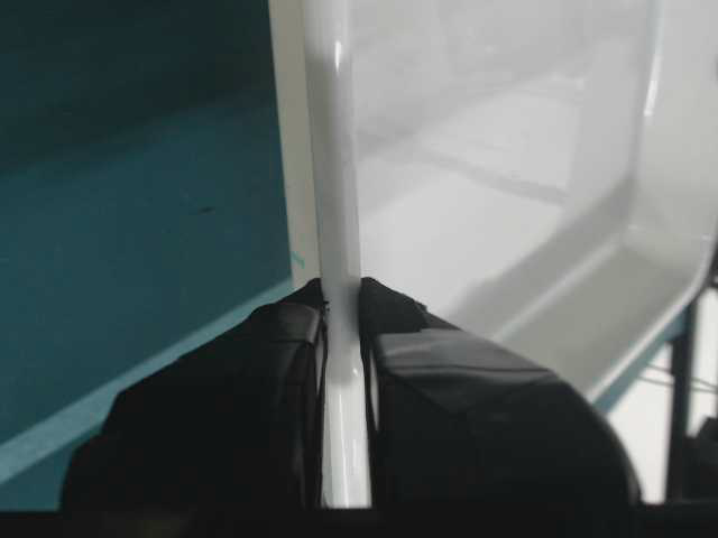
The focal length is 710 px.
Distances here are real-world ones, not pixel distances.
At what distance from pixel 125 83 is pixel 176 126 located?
0.072 ft

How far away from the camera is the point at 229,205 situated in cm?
25.1

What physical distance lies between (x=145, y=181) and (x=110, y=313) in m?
0.044

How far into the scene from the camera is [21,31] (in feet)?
0.611

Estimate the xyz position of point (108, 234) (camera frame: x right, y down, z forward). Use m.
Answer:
(-0.074, -0.011, 0.222)

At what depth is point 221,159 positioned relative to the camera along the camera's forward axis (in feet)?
0.797

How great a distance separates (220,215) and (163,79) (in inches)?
2.02

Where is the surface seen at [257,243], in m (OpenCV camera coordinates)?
(-0.032, -0.009, 0.263)

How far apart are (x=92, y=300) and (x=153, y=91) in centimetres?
6.9

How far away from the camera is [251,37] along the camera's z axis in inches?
9.38

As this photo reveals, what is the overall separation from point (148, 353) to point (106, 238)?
0.148 ft

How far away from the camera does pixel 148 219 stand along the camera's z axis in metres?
0.230

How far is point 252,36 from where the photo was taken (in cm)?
23.8

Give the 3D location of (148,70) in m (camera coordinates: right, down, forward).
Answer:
(-0.060, -0.061, 0.216)

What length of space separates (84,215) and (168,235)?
0.099ft

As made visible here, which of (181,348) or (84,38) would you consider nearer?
(84,38)

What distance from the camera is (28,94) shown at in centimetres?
19.3

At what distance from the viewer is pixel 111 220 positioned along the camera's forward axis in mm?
221

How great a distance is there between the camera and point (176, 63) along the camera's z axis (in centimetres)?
22.2
